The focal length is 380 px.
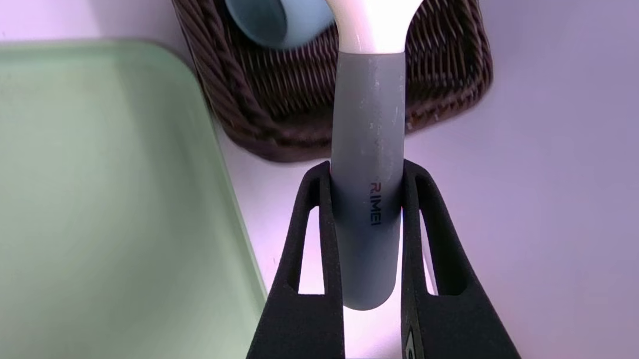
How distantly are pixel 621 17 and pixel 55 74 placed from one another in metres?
0.302

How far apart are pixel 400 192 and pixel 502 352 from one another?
0.184ft

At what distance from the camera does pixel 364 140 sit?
0.105 meters

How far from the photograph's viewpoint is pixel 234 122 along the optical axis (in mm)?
157

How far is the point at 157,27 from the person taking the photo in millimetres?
244

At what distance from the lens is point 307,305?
7.5cm

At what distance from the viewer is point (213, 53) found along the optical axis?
0.507ft

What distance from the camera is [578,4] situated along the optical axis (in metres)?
0.213

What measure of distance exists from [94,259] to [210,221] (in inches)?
2.58

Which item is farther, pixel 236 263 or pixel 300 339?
pixel 236 263

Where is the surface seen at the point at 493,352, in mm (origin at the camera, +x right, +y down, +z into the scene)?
(30, 30, 64)

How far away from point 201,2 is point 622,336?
30.9cm

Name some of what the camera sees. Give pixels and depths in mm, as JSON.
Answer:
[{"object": "white Y-head peeler", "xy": [367, 125], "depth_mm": 103}]

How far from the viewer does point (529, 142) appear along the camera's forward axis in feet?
0.833

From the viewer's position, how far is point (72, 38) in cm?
21.6

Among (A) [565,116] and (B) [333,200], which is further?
(A) [565,116]

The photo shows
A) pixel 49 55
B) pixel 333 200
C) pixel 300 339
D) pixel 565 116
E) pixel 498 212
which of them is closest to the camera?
pixel 300 339

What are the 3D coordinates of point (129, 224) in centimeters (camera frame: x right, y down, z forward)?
(-10.7, 2.6, 21.5)
